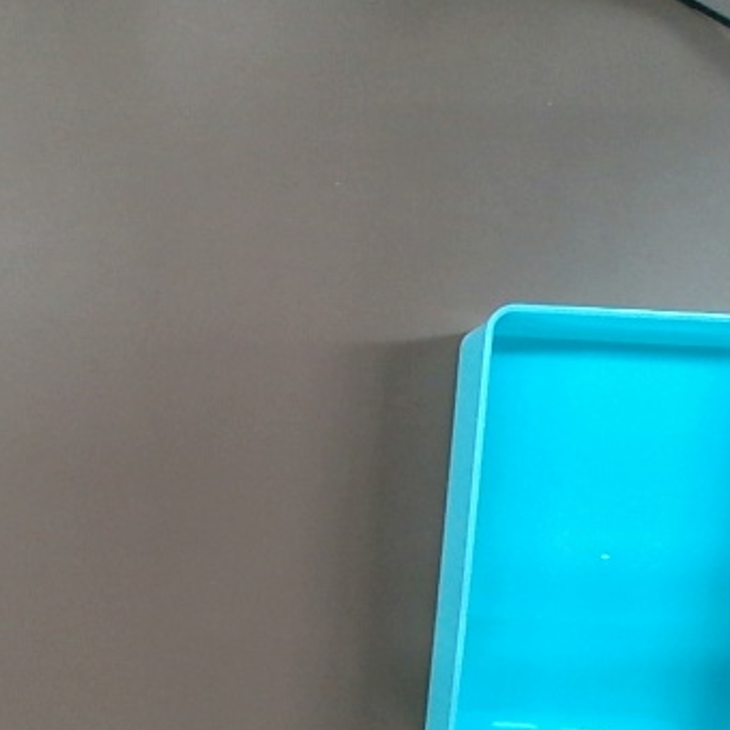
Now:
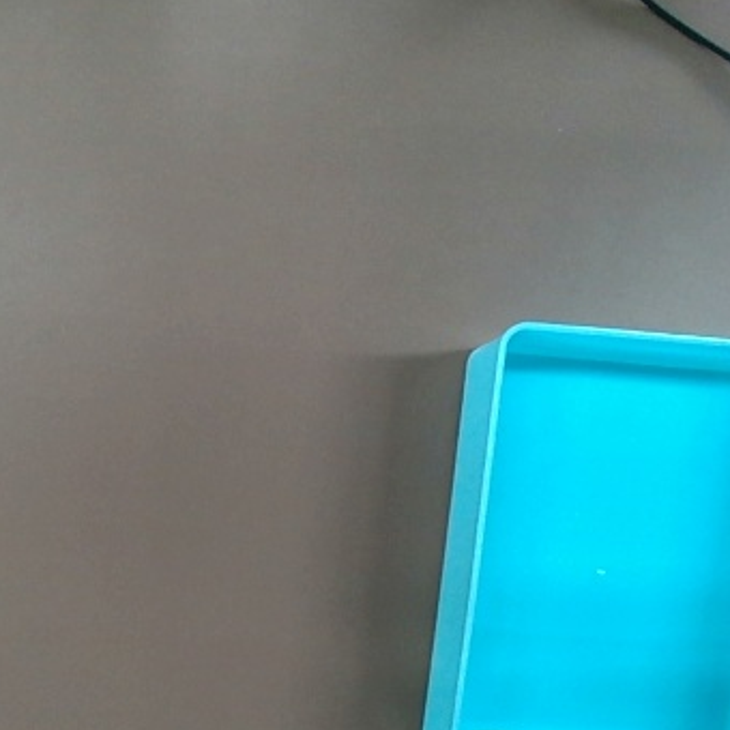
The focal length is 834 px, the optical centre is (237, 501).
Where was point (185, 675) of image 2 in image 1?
[183, 670]
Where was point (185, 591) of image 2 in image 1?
[181, 586]
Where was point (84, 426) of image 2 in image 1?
[74, 421]
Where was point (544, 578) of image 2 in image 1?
[546, 564]
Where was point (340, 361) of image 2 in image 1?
[330, 349]
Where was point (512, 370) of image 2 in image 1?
[500, 353]
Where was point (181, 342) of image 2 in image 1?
[168, 334]
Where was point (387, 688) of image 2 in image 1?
[388, 679]
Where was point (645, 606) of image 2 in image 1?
[651, 591]
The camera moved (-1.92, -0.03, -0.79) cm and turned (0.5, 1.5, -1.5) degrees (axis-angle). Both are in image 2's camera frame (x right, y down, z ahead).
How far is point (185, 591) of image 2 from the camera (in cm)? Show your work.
Same point in image 1: (181, 586)
Lens distortion: small
Without the rotation = (181, 586) rotated by (-0.5, -1.5, 1.5) degrees = (157, 592)
Disparity in x = 157 - 185 = -28 px
Pixels from centre = 157 - 237 = -80 px
Depth = (focal length × move right - pixels from centre × move ahead) / disparity = (834 × (-1.92) - (-80) × (-0.79)) / (-28) = (-1601.28 - 63.2) / (-28) = -1664.48 / (-28) = 59.4 cm
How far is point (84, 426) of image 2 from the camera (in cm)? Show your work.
Same point in image 1: (74, 421)
Lens distortion: small
Without the rotation = (74, 421) rotated by (-0.5, -1.5, 1.5) degrees = (53, 423)
Disparity in x = 53 - 84 = -31 px
Pixels from centre = 53 - 237 = -184 px
Depth = (focal length × move right - pixels from centre × move ahead) / disparity = (834 × (-1.92) - (-184) × (-0.79)) / (-31) = (-1601.28 - 145.36) / (-31) = -1746.64 / (-31) = 56.3 cm
